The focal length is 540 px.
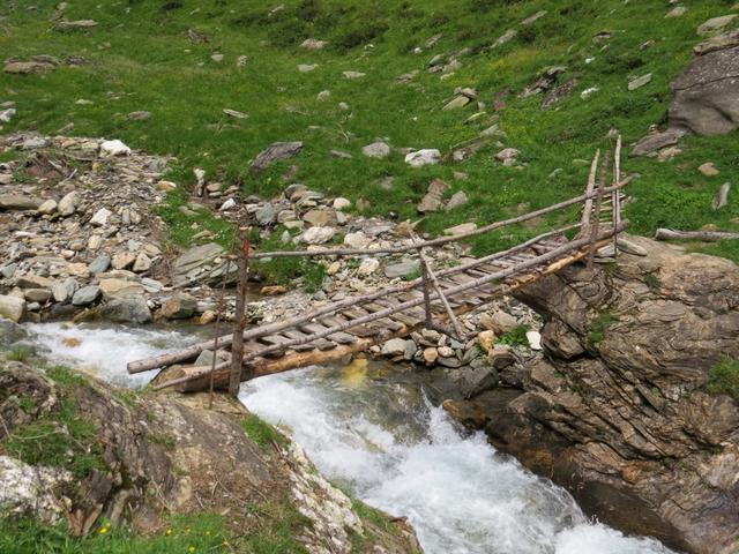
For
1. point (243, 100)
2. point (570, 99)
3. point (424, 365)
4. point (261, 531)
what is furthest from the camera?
point (243, 100)

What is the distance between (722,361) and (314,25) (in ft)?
123

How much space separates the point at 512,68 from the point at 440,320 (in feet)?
69.3

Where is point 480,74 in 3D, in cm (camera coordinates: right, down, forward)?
(581, -1057, 2816)

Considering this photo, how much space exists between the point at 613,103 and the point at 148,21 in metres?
39.1

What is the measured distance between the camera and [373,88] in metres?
30.0

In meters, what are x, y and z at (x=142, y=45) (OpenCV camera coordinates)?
(-16.83, -17.17, 40.03)

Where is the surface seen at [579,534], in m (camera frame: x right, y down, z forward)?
(3.84, 4.73, 9.88)

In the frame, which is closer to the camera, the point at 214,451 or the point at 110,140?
the point at 214,451

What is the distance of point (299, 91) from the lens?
102 ft

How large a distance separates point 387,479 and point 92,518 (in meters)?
6.69

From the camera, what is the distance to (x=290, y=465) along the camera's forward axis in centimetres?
720

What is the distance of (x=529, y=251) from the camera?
1351 cm

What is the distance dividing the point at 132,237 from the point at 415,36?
24457 millimetres

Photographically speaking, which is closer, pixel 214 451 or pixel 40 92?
pixel 214 451

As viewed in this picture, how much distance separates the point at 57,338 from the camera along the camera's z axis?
1405 cm

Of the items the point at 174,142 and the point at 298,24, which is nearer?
the point at 174,142

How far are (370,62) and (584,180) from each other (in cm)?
1961

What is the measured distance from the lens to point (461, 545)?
922 cm

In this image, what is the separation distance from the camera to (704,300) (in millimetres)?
10938

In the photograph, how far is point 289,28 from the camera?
40406 mm

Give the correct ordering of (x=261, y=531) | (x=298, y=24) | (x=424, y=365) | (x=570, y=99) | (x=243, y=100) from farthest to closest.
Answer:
(x=298, y=24), (x=243, y=100), (x=570, y=99), (x=424, y=365), (x=261, y=531)

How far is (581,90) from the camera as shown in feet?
76.6
